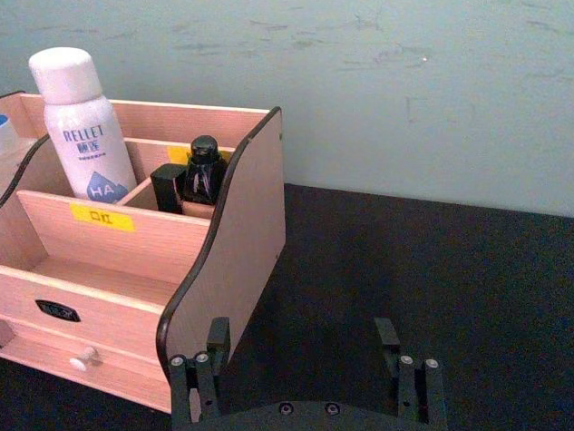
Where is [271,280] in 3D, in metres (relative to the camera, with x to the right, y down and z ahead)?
(-0.014, 0.058, 0.318)

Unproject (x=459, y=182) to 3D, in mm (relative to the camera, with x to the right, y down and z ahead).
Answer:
(194, -37, 401)

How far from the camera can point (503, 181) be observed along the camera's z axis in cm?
38.7

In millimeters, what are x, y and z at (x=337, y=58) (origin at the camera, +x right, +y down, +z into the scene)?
(52, -161, 364)

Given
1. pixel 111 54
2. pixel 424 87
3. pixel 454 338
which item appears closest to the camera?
pixel 454 338

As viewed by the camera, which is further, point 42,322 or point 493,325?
point 493,325

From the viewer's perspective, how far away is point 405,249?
1.139 ft

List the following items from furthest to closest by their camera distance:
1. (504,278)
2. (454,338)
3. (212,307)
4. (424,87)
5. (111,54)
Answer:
(111,54) > (424,87) > (504,278) > (454,338) > (212,307)

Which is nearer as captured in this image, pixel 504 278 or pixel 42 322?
pixel 42 322

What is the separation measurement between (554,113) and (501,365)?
0.244 m

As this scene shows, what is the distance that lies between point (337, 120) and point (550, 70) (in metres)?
0.199

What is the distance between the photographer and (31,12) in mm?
432

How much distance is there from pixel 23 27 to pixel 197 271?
1.544 ft

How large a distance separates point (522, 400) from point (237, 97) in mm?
384

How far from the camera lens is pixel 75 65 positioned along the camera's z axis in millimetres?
214

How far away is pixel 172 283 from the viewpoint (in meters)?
0.256

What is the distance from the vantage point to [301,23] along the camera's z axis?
355mm

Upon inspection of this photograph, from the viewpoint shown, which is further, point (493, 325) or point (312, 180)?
point (312, 180)

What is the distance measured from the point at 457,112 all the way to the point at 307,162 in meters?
0.173

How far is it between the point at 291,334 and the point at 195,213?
0.117 metres

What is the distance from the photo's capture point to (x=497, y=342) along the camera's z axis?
0.262 m

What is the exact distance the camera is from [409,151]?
15.68 inches

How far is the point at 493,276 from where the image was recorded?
0.316 metres
